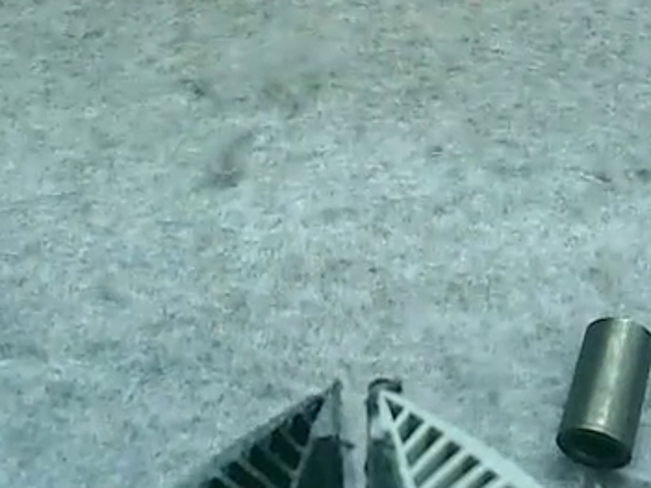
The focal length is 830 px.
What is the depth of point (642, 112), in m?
0.285
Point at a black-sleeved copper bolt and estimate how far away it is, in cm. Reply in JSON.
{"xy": [603, 407], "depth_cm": 19.8}
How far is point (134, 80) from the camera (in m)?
0.294
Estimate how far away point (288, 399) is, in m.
0.215
